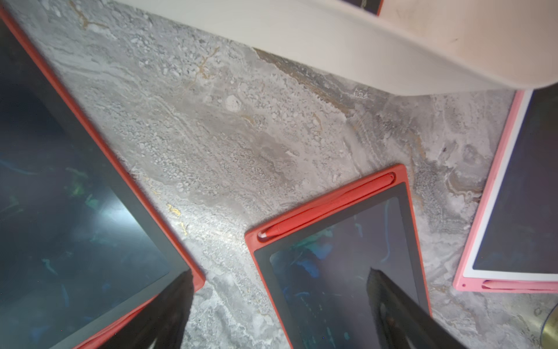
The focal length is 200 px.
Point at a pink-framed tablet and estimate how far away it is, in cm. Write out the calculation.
Pixel: (510, 253)
Opposite edges: (505, 124), (505, 292)
Span in the image = 292 - 124 = 168 px
True span: about 17.6 cm
Depth = focal length * true span / span in the image = 200 * 17.6 / 168 = 21.0 cm
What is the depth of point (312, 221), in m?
0.16
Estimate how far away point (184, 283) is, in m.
0.09
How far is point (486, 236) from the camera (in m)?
0.20
